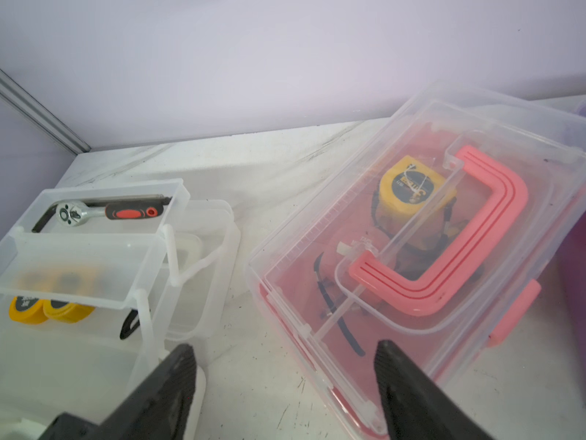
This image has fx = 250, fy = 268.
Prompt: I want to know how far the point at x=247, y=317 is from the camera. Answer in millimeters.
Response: 301

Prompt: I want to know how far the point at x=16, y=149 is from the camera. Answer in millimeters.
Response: 505

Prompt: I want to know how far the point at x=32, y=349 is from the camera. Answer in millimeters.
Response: 354

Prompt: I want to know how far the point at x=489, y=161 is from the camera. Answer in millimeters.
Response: 182

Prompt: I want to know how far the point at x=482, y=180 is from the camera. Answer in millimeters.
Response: 177

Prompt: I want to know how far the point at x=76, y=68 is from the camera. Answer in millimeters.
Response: 425

